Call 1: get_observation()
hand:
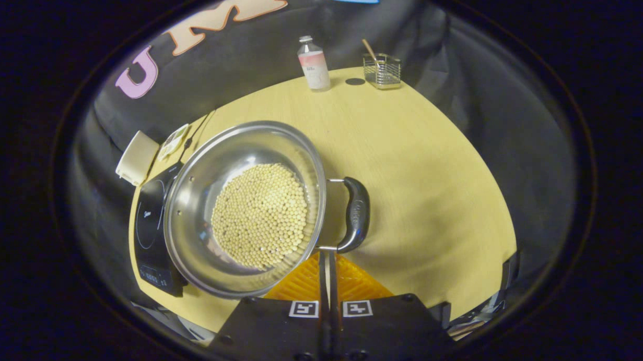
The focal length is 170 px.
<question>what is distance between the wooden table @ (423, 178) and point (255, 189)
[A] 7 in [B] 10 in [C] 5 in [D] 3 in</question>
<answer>B</answer>
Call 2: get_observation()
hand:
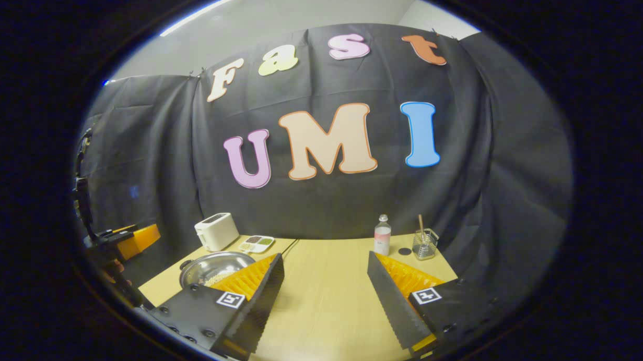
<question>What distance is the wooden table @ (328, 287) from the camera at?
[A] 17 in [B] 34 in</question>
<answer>A</answer>
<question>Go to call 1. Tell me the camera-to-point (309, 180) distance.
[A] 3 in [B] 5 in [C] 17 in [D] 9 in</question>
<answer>D</answer>
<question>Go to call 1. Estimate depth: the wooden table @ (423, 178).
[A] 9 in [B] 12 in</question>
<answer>A</answer>
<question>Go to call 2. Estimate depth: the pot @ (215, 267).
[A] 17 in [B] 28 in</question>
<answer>A</answer>
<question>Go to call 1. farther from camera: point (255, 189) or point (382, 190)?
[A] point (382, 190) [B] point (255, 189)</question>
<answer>B</answer>
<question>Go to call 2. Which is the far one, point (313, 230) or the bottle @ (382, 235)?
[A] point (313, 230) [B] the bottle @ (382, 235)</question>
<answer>A</answer>
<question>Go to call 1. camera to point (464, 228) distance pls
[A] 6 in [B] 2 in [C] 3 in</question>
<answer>A</answer>
